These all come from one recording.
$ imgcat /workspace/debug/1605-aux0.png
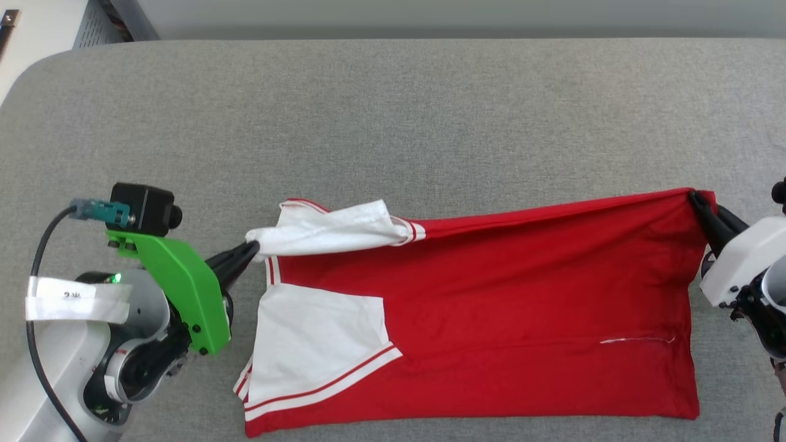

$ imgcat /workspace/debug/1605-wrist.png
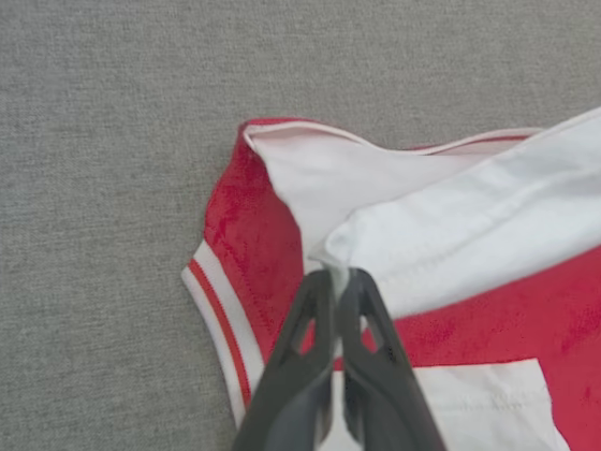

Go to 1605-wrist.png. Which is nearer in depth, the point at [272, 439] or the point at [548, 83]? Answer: the point at [272, 439]
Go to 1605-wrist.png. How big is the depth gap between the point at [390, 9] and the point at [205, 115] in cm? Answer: ~4.5 centimeters
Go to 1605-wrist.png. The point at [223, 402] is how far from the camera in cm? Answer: ~19.0 centimeters
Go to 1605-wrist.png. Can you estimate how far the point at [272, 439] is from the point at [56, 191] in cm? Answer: ~16.2 centimeters
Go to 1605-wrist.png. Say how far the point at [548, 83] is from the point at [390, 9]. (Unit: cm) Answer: ~9.4 centimeters
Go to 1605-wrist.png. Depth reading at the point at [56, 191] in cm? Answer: ~19.7 centimeters
